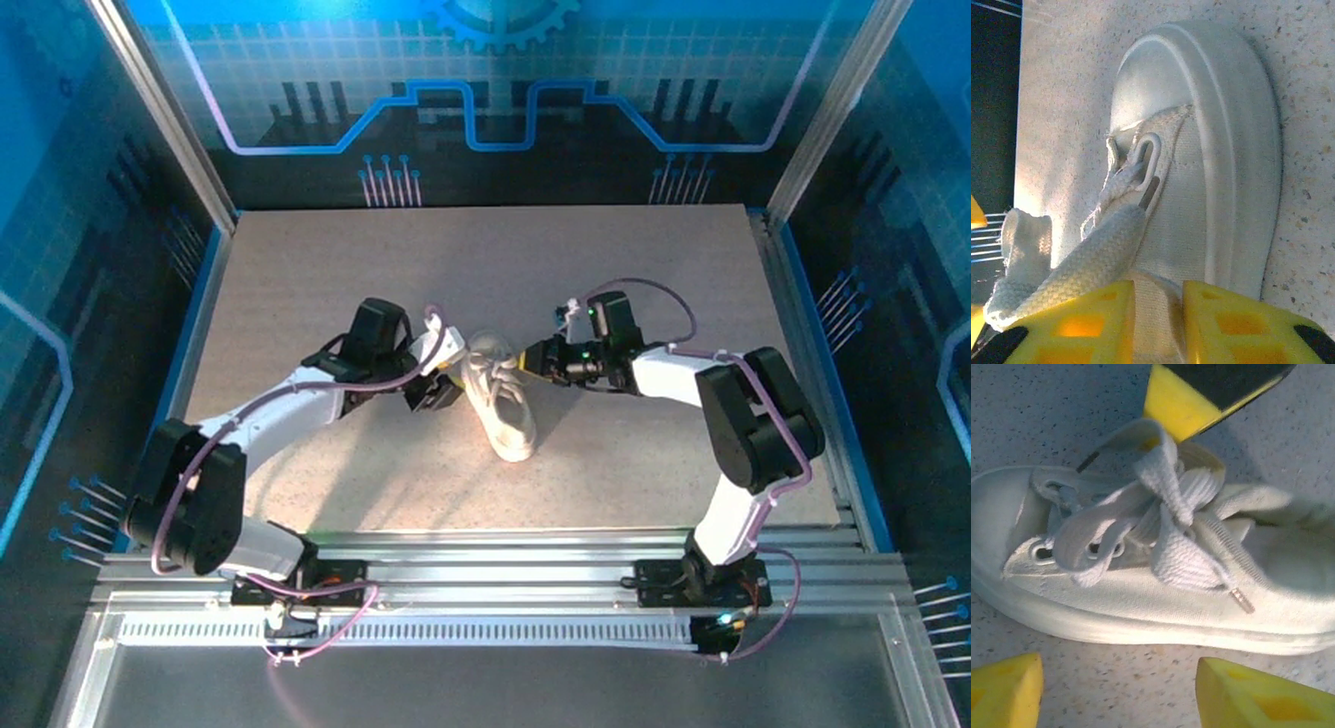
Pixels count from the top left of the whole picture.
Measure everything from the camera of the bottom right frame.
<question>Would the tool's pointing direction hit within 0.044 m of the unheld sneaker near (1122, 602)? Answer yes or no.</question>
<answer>yes</answer>
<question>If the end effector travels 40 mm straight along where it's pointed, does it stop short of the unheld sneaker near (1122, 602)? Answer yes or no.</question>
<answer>yes</answer>
